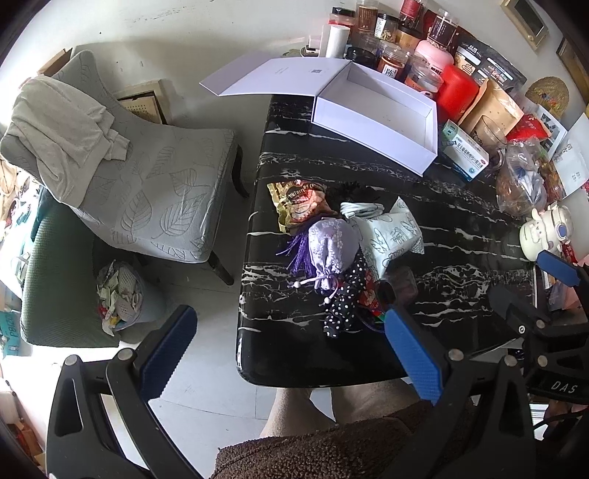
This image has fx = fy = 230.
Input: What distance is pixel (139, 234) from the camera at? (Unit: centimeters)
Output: Roughly 63.3 centimeters.
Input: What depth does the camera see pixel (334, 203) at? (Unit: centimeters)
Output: Somewhere near 35.6 centimeters.
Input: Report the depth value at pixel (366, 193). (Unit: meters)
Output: Depth: 0.352 meters.
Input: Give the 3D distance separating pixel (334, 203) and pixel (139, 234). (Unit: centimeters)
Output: Around 63.6 centimeters.
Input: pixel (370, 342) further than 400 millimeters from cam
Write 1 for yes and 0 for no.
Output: 0
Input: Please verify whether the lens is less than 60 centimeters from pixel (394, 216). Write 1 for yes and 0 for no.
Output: 1
